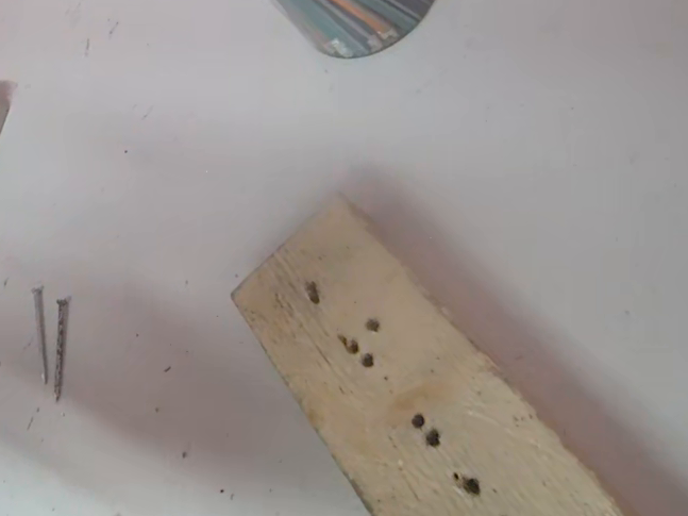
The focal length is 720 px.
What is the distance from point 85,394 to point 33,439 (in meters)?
0.055

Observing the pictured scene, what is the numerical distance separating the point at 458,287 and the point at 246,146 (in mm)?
154

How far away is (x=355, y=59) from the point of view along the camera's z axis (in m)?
0.460

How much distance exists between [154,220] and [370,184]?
0.151 m

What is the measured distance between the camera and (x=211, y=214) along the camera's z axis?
47.5cm

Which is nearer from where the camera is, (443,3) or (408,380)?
(408,380)

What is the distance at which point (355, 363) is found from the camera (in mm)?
373

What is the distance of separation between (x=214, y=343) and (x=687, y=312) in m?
0.224

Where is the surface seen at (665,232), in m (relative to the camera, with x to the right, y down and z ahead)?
(0.126, -0.014, 0.382)

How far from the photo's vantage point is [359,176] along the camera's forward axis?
0.441 metres

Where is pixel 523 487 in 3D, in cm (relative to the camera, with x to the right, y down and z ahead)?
(6.1, 8.1, 33.8)

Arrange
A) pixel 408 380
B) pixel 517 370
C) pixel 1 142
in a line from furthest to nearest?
1. pixel 1 142
2. pixel 517 370
3. pixel 408 380

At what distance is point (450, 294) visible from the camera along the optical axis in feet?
1.335

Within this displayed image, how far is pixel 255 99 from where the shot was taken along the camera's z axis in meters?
0.482

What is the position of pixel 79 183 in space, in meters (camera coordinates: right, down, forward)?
(-0.200, -0.051, 0.530)

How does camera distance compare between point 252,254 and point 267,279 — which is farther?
point 252,254

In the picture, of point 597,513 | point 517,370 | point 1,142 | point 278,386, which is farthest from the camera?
point 1,142

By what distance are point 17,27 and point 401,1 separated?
1.253ft

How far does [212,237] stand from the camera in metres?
0.470

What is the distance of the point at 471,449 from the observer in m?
0.347

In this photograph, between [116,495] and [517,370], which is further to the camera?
[116,495]

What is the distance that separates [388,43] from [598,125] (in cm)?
11.5

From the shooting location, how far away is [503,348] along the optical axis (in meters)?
0.392
